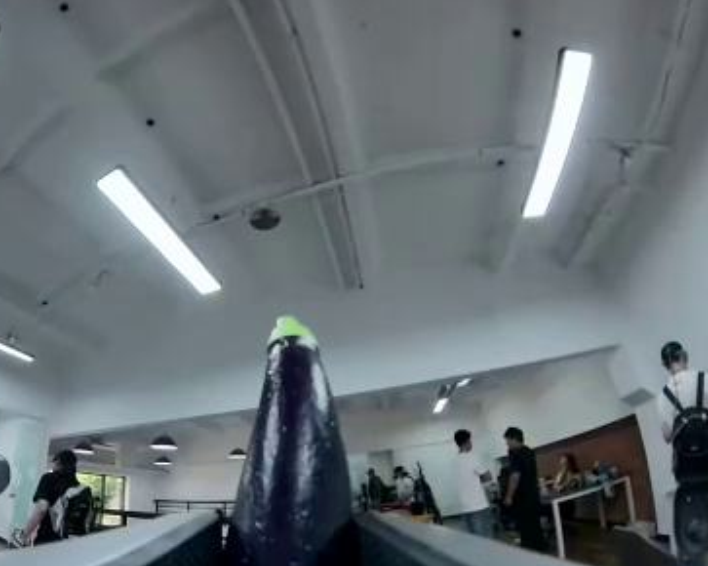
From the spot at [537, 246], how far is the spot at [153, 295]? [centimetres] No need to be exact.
508
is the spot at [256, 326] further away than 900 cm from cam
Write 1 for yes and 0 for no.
0
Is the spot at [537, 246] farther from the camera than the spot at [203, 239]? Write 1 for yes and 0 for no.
1
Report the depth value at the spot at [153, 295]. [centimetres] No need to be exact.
349
